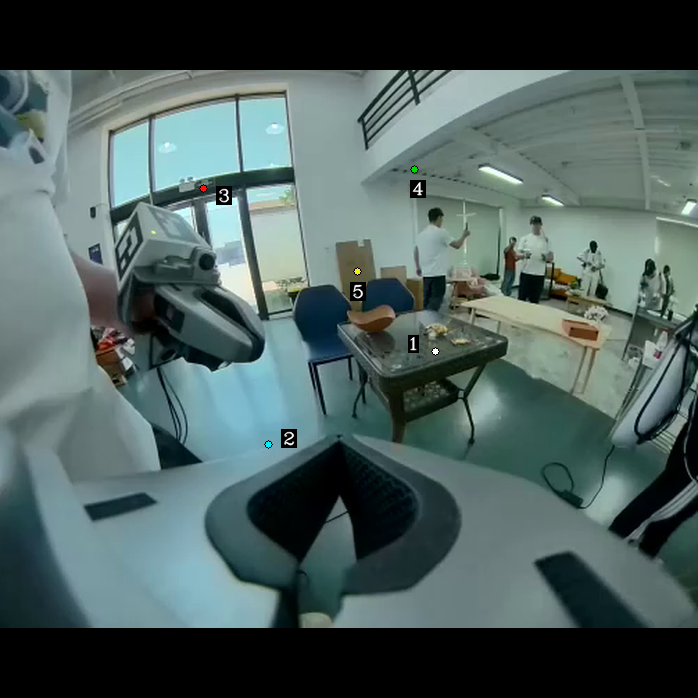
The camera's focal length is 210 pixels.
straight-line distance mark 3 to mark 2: 14 feet
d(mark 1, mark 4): 15 feet
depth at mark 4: 11 feet
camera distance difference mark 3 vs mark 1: 6 feet
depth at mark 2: 4 feet
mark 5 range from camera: 12 feet
